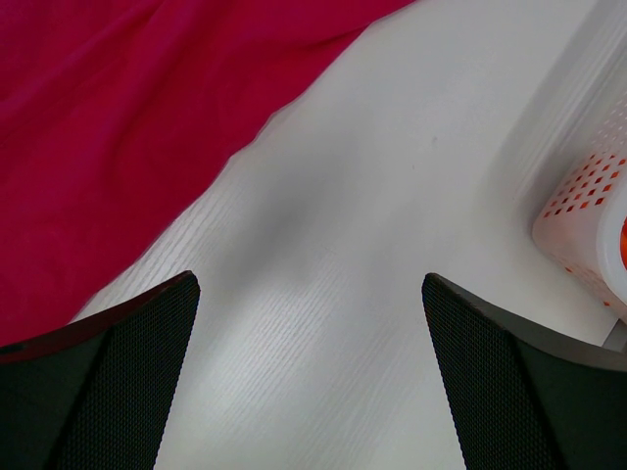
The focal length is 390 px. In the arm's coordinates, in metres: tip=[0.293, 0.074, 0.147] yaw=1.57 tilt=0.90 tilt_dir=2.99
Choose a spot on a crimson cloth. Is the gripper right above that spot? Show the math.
Crimson cloth: pixel (131, 98)
Going straight down, the gripper lands at: (277, 260)
Gap right in the picture: about -0.096 m
Gap up in the picture: about 0.105 m
Picture right, in the arm's axes = (cos(yaw), sin(yaw)) = (cos(1.57), sin(1.57)) = (0.001, 1.000)
Picture up, in the arm's axes = (-sin(yaw), cos(yaw)) = (-1.000, 0.001)
Move = gap right * picture right + gap up * picture up = -0.096 * (0.001, 1.000) + 0.105 * (-1.000, 0.001) = (-0.105, -0.096) m
New position = tip + move = (0.293, 0.074) + (-0.105, -0.096) = (0.188, -0.022) m
Distance to move = sqrt((-0.105)^2 + (-0.096)^2) = 0.142 m
Lined up (within 0.02 m)? 0.142 >= 0.02, so no
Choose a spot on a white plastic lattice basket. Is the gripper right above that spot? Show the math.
White plastic lattice basket: pixel (578, 227)
Going straight down, the gripper lands at: (277, 260)
Gap right in the picture: about 0.190 m
Gap up in the picture: about 0.025 m
Picture right, in the arm's axes = (cos(yaw), sin(yaw)) = (cos(1.57), sin(1.57)) = (0.001, 1.000)
Picture up, in the arm's axes = (-sin(yaw), cos(yaw)) = (-1.000, 0.001)
Move = gap right * picture right + gap up * picture up = 0.190 * (0.001, 1.000) + 0.025 * (-1.000, 0.001) = (-0.025, 0.190) m
New position = tip + move = (0.293, 0.074) + (-0.025, 0.190) = (0.268, 0.264) m
Distance to move = sqrt((-0.025)^2 + 0.190^2) = 0.192 m
Lined up (within 0.02 m)? 0.192 >= 0.02, so no
